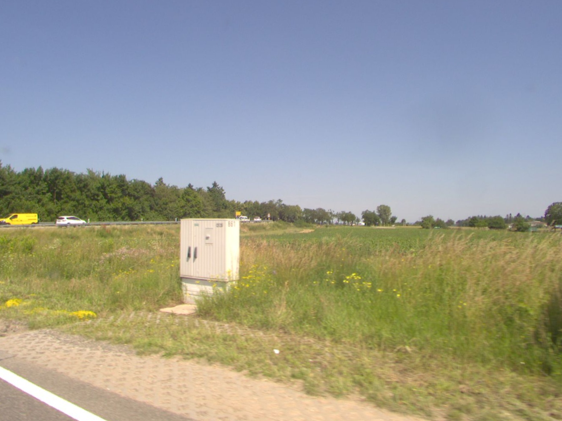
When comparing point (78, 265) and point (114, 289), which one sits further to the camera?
point (78, 265)

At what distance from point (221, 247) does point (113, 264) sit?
19.0 feet

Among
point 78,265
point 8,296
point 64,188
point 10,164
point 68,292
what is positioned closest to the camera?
point 8,296

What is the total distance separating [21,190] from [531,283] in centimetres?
7666

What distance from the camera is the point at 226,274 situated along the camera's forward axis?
7.37m

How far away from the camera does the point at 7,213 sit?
208 ft

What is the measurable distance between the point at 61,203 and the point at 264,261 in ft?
254

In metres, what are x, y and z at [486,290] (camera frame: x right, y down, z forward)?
(2.92, 1.10, 6.08)

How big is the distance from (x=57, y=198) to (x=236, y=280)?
8075cm

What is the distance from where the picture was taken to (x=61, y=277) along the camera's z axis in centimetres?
1084

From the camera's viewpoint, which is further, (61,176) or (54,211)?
(61,176)

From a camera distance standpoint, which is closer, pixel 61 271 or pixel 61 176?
pixel 61 271

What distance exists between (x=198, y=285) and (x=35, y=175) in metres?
76.9

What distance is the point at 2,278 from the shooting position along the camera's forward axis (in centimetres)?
1039

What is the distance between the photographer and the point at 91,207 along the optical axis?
3074 inches

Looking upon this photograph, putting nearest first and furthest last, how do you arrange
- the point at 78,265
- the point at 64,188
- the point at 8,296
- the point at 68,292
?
1. the point at 8,296
2. the point at 68,292
3. the point at 78,265
4. the point at 64,188

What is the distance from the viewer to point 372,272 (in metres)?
8.41

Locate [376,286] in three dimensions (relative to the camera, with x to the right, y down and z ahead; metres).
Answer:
(1.70, 1.31, 7.54)

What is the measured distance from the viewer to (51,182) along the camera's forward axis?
7518cm

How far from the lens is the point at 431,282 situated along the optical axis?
23.4ft

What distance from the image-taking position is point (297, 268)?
8.20 metres

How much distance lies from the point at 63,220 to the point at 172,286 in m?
58.2

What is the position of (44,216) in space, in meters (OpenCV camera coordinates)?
(-39.52, 0.99, 68.39)
